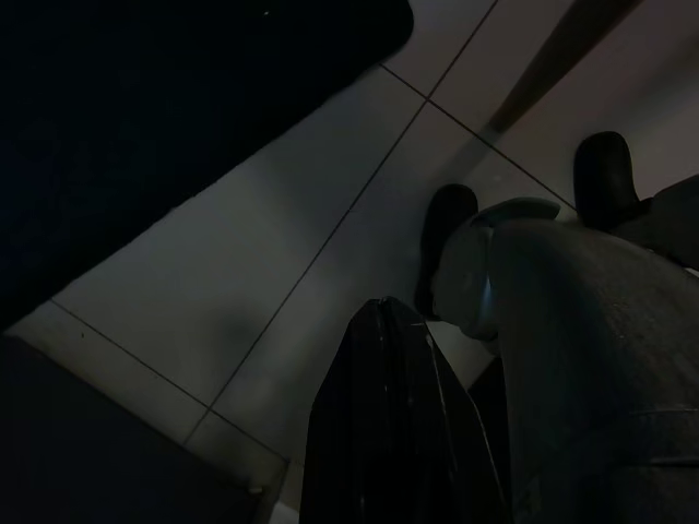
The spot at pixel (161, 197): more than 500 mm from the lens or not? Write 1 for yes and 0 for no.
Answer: 1
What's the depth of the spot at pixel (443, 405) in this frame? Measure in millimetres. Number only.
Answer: 74
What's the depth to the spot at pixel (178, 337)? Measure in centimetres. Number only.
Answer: 69.4
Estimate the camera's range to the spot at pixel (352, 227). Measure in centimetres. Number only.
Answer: 65.2
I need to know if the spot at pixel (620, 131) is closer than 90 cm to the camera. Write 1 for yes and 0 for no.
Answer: 1
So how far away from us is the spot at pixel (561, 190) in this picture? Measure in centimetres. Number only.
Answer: 62.1
